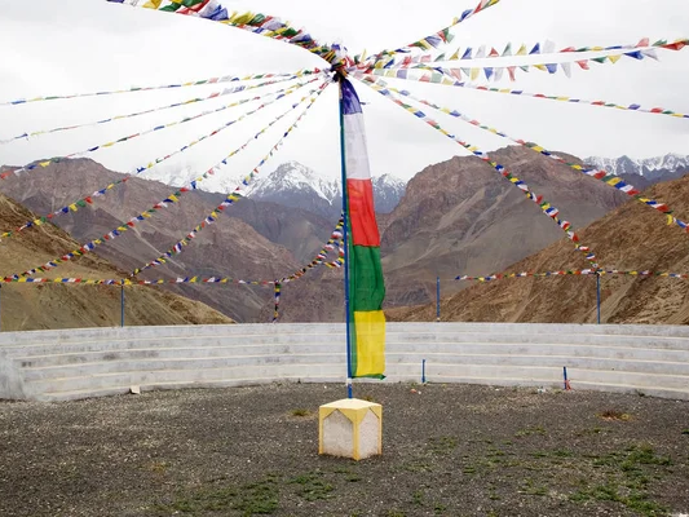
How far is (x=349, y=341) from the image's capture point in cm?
1108

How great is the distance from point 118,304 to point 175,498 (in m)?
43.1

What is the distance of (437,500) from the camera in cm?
869

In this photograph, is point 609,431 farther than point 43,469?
Yes

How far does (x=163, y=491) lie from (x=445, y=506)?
344cm

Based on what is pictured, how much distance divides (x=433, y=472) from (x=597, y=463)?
2372mm

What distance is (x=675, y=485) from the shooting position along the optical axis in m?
9.33

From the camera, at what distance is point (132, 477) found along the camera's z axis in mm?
9841

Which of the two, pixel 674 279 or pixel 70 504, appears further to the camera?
pixel 674 279

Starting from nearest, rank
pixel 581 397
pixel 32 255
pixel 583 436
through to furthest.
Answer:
pixel 583 436, pixel 581 397, pixel 32 255

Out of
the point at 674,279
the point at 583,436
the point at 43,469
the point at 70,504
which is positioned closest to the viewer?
the point at 70,504

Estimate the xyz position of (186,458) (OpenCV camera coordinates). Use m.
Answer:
(-2.31, 2.92, 10.91)

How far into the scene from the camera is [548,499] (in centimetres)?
878

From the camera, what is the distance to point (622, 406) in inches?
591

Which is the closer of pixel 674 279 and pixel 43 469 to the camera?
pixel 43 469

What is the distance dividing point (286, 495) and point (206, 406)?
6.64 metres

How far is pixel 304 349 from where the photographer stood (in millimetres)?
20546

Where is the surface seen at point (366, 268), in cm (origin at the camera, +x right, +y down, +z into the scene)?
(32, 14, 1108)

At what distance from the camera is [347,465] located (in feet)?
34.3

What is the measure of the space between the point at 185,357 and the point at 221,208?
3961 mm

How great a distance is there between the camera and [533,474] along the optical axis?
9.88 m

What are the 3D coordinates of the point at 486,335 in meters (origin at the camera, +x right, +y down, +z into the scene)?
(3.91, 2.11, 20.65)

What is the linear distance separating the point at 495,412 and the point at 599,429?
2237 mm
